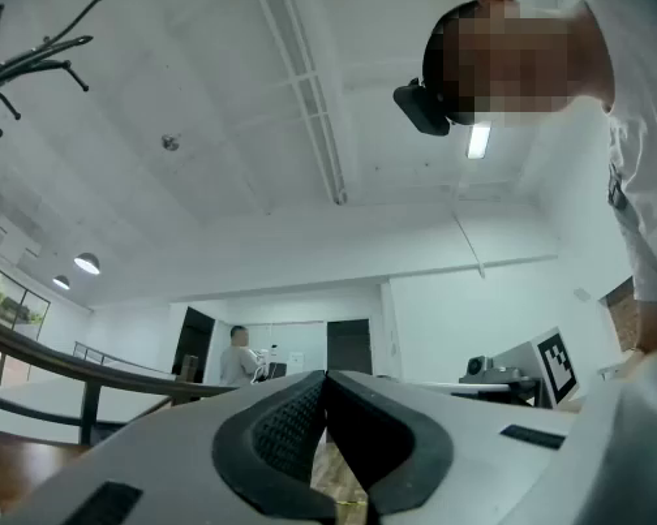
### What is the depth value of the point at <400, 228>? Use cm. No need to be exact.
About 276 cm

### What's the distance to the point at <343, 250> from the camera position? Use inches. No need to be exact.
About 109 in

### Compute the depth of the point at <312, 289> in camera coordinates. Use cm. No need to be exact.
About 276 cm

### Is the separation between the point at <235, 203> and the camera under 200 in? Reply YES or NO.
YES

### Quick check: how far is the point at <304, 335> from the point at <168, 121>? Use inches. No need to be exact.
About 191 in

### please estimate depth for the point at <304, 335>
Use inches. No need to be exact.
About 175 in

